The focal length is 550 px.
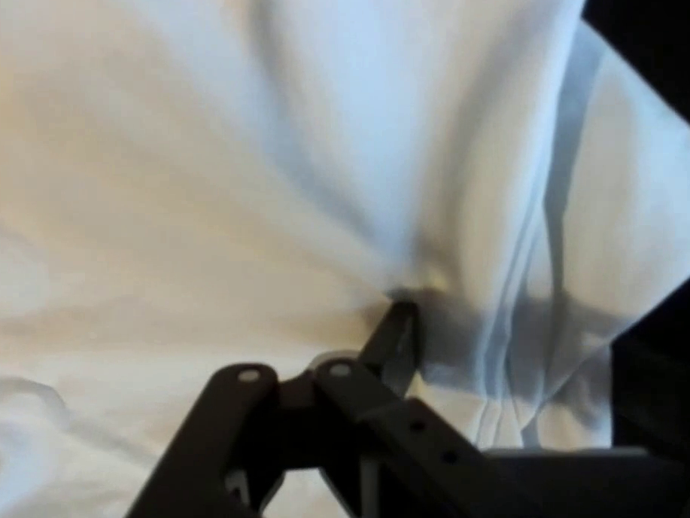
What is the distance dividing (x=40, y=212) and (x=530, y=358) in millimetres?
156

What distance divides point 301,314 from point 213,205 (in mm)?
41

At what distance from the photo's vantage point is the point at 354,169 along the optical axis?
147 mm

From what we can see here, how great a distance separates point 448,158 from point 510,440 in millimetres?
88

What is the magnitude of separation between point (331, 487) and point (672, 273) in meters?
0.098

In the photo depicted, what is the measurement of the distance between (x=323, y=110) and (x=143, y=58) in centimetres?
5.1

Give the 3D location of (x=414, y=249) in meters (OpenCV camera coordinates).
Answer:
(0.020, -0.003, 0.154)

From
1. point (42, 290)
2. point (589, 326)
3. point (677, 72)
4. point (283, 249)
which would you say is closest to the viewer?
point (677, 72)

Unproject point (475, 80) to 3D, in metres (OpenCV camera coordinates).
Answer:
(0.032, -0.043, 0.131)

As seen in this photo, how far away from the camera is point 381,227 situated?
0.153 meters

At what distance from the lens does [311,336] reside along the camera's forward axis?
0.561ft

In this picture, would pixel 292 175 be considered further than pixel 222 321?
No

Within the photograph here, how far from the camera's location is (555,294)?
0.146 metres

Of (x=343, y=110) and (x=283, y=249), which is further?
(x=283, y=249)

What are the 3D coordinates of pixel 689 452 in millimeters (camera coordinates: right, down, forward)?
(85, 48, 129)

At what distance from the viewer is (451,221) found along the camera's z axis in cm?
14.6

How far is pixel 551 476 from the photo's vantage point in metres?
0.088

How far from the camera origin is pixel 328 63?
0.449 feet

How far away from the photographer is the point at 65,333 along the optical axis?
0.638ft

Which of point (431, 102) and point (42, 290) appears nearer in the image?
point (431, 102)

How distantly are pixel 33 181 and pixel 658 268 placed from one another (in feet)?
0.596

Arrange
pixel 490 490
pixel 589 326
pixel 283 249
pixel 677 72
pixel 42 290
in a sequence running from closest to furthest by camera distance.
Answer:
pixel 490 490 < pixel 677 72 < pixel 589 326 < pixel 283 249 < pixel 42 290

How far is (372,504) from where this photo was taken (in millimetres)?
102
